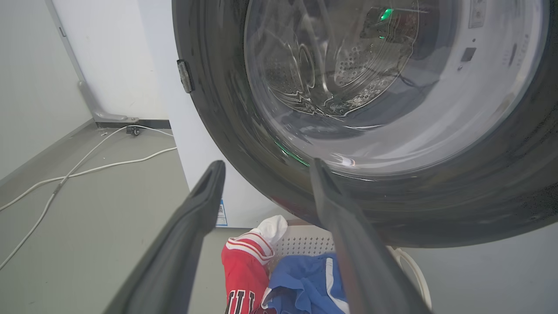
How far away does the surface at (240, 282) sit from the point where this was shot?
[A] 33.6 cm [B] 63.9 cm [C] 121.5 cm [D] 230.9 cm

A

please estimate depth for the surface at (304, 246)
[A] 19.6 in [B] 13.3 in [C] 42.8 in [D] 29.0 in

A

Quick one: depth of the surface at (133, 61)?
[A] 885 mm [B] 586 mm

A

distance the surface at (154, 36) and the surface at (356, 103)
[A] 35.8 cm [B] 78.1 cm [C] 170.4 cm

A

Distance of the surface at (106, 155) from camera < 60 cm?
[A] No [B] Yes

A

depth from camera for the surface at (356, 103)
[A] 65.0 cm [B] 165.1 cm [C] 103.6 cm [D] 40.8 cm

D

